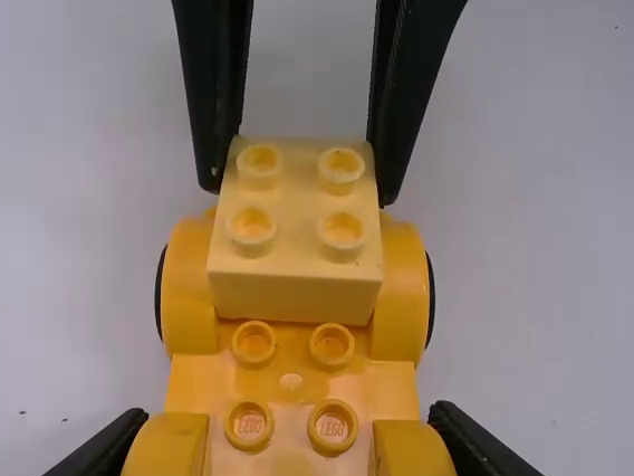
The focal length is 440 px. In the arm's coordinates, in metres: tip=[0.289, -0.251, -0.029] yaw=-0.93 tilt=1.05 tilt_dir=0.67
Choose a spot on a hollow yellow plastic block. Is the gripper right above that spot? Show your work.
Hollow yellow plastic block: pixel (295, 256)
Going straight down, the gripper lands at: (288, 430)
Offset right in the picture ≈ 0.004 m
Offset up in the picture ≈ 0.023 m
Picture right, in the arm's axes = (cos(yaw), sin(yaw)) = (cos(-0.93), sin(-0.93)) = (0.598, -0.802)
Picture up, in the arm's axes = (-sin(yaw), cos(yaw)) = (0.802, 0.598)
Move = offset right × picture right + offset up × picture up = 0.004 × (0.598, -0.802) + 0.023 × (0.802, 0.598) = (0.021, 0.011) m
Target = tip + move = (0.289, -0.251) + (0.021, 0.011) = (0.310, -0.240) m
Distance to move = √(0.021² + 0.011²) = 0.024 m
Lined up (within 0.02 m)? 0.024 ≥ 0.02, so no
